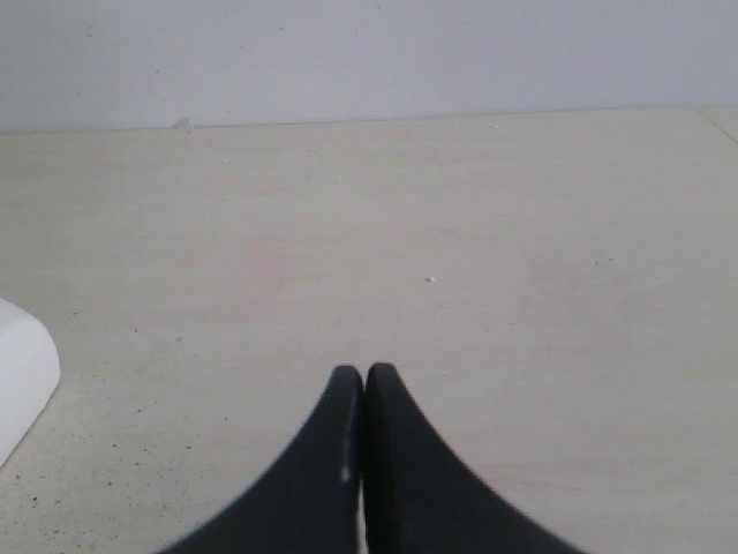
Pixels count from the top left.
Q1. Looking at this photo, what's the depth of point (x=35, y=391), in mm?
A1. 336 millimetres

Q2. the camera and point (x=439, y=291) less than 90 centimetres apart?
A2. Yes

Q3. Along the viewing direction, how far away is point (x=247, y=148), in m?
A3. 0.636 metres

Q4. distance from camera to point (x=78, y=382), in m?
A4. 0.352 metres

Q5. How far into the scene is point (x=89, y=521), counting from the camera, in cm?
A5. 27.7 centimetres

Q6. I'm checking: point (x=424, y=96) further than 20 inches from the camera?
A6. Yes

